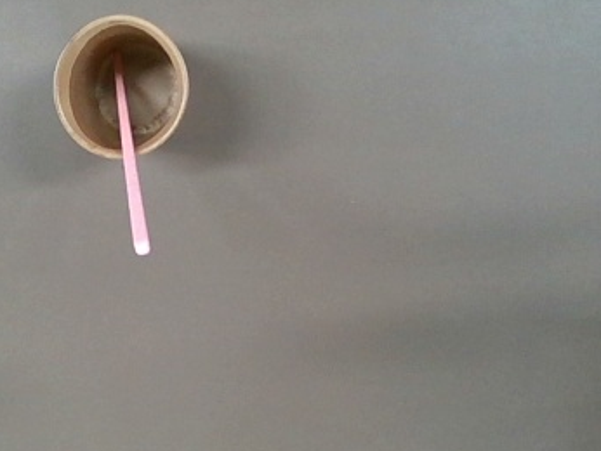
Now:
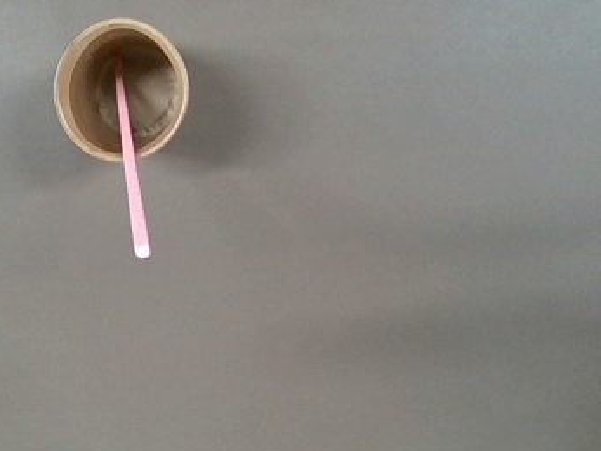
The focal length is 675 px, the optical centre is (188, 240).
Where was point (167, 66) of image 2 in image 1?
[167, 63]
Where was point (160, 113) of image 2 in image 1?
[160, 110]
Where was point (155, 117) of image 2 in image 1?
[154, 114]
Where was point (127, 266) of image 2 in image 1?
[127, 263]
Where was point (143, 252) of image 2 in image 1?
[142, 249]
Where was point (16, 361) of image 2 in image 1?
[15, 359]
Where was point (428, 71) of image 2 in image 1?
[427, 69]
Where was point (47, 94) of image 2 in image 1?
[47, 91]
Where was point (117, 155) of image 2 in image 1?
[116, 152]
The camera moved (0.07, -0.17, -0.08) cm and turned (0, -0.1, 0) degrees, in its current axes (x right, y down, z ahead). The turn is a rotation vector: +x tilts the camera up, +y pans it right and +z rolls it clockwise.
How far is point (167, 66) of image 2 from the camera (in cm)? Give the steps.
Match in image 1: (167, 63)
Lens distortion: small
Without the rotation = (167, 63) rotated by (0, 0.1, 0) degrees = (168, 63)
Parallax in y = 63 - 66 = -3 px, too small to triangulate
Estimated depth ≈ 50.6 cm
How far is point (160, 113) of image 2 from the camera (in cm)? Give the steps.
Match in image 1: (160, 110)
Lens distortion: small
Without the rotation = (160, 110) rotated by (0, 0.1, 0) degrees = (161, 110)
Parallax in y = 110 - 113 = -3 px, too small to triangulate
Estimated depth ≈ 51.4 cm
